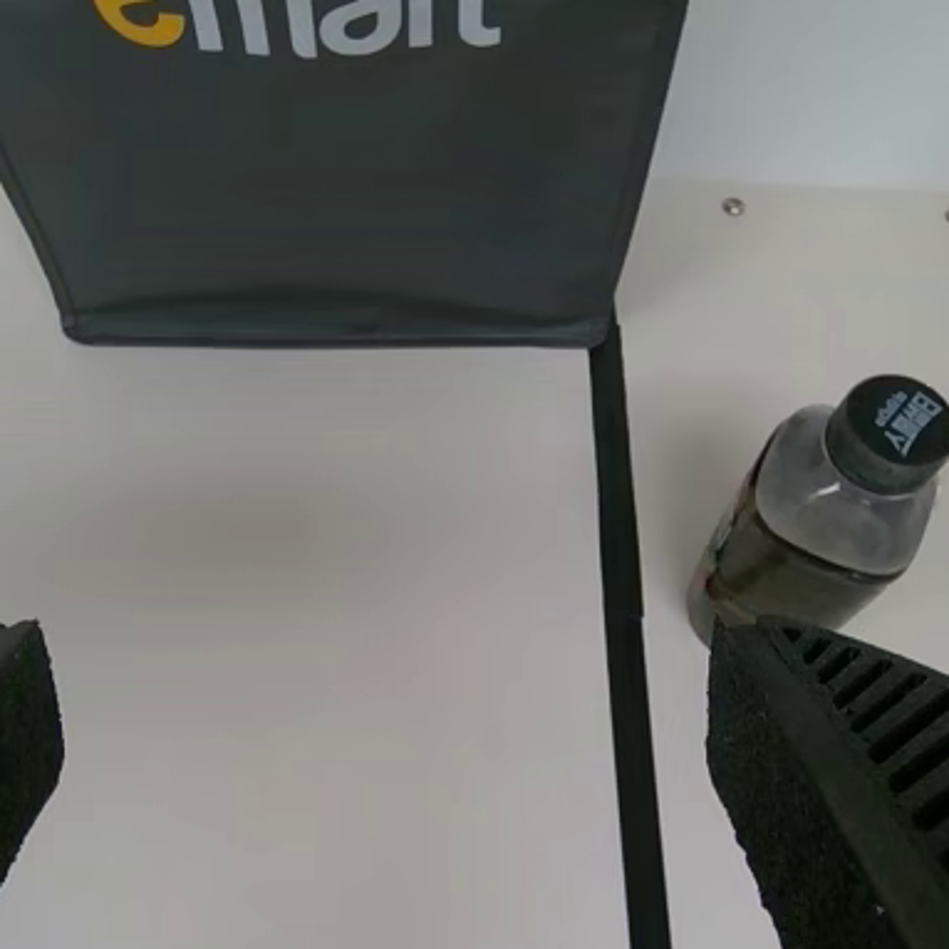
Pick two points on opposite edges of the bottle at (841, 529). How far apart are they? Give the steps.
Actual size ≈ 6.5 cm
Edge pixels: (749, 475), (905, 567)
Size in pixels = sqrt((905 - 749)^2 + (567 - 475)^2) = 181 px
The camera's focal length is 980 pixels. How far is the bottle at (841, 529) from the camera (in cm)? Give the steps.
Distance = focal length * actual size / size in pixels = 980 * 6.5 / 181 = 35.2 cm
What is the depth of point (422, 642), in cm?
45.9
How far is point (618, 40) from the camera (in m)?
0.371
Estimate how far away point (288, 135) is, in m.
0.400
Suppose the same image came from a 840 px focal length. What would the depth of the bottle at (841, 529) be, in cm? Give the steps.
Distance = focal length * actual size / size in pixels = 840 * 6.5 / 181 = 30.2 cm
